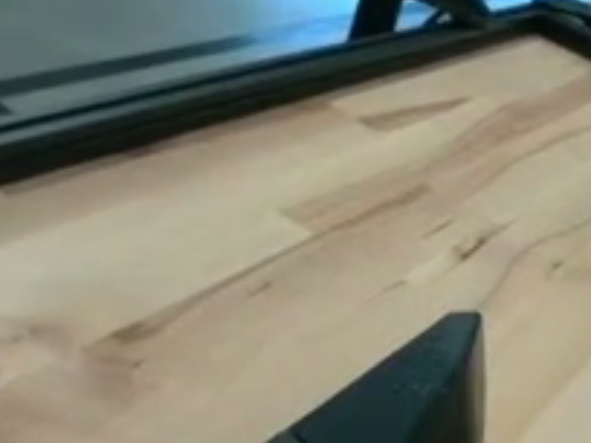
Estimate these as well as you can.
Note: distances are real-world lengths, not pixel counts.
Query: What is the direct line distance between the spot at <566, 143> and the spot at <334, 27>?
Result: 226.8 cm
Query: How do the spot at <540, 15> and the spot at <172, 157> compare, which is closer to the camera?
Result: The spot at <172, 157>
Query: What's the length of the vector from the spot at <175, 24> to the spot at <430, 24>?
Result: 192.5 cm
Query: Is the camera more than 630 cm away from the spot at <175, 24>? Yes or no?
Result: No
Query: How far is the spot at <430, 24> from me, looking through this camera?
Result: 68.8 cm
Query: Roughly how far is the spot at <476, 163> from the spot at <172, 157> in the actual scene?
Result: 16.8 cm
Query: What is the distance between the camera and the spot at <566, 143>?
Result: 57.9 cm
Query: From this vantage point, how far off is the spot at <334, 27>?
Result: 278.8 cm
